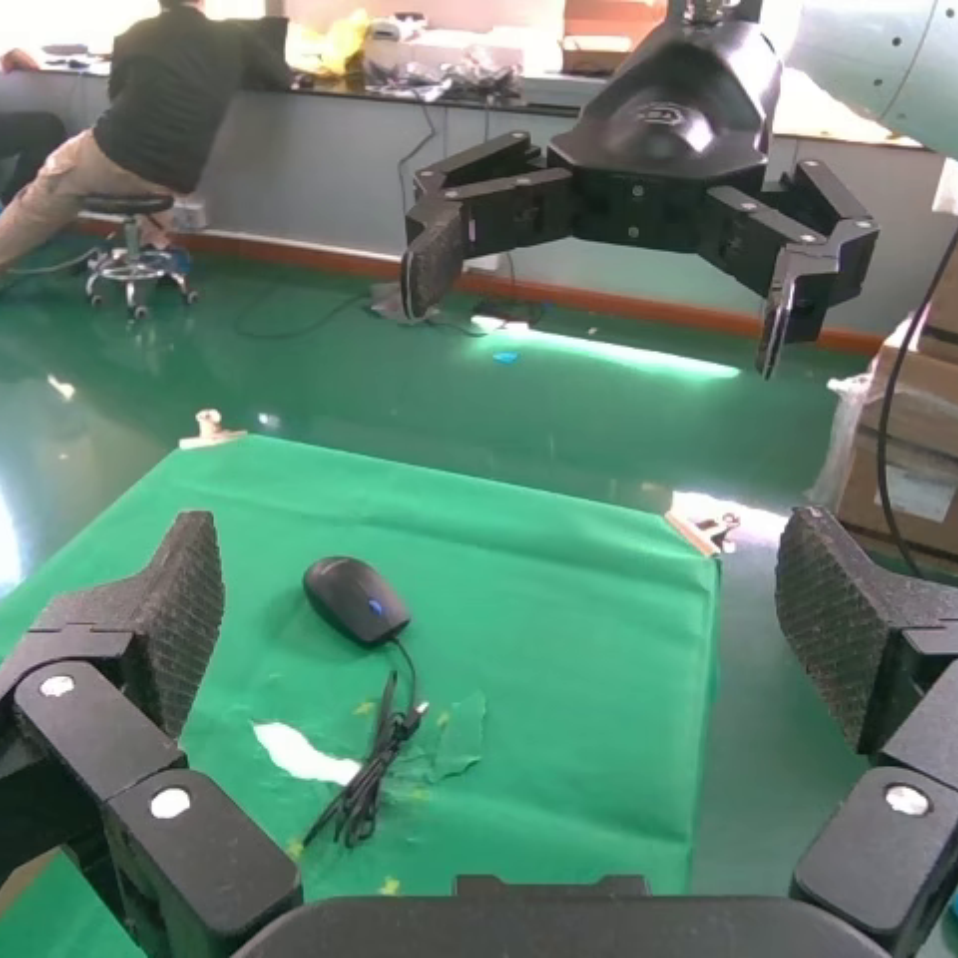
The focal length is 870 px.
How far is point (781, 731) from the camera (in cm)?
158.4
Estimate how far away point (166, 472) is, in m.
0.878
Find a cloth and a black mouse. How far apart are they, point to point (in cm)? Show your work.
Cloth: pixel (182, 60), depth ≈ 279.0 cm
Black mouse: pixel (354, 599), depth ≈ 70.5 cm
Difference across the image ≈ 166.9 cm
Depth difference = 279.0 - 70.5 = 208.5 cm
Total distance = √(difference across the image² + depth difference²) = √(166.9² + 208.5²) = 267.1 cm
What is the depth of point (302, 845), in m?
0.545
